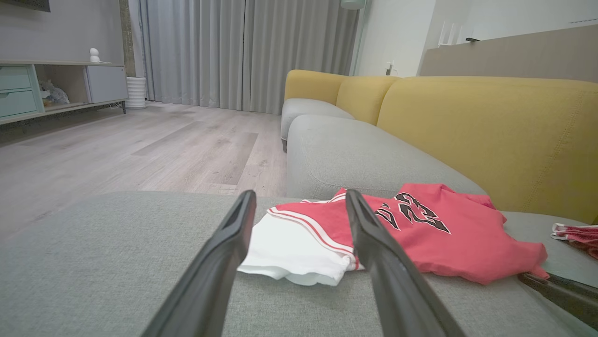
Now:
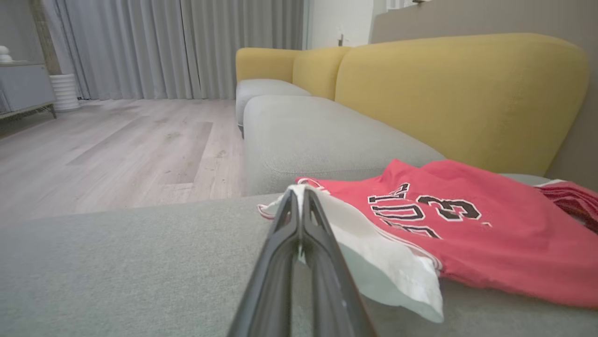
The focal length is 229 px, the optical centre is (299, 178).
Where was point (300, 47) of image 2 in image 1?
[347, 73]
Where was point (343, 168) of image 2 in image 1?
[382, 187]
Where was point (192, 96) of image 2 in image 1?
[242, 108]
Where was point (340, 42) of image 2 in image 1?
[388, 71]
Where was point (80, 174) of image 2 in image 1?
[142, 164]
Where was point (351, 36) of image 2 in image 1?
[400, 67]
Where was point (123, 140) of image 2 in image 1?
[179, 140]
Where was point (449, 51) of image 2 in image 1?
[498, 91]
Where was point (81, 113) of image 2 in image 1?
[145, 112]
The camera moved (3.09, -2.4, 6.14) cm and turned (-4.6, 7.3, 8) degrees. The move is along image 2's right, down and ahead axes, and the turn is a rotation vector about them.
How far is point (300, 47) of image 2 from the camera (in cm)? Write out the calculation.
Match in image 1: (347, 73)
Lens distortion: small
With the camera's turn undone = (347, 73) rotated by (4.6, -7.3, -8) degrees = (302, 48)
Disparity in x = 302 - 300 = 2 px, too small to triangulate
Depth by eye ≈ 328.9 cm
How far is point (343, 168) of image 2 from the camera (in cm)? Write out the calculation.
Match in image 1: (382, 187)
Lens distortion: small
With the camera's turn undone = (382, 187) rotated by (4.6, -7.3, -8) degrees = (350, 159)
Disparity in y = 159 - 168 = -9 px, too small to triangulate
Depth by eye ≈ 54.5 cm
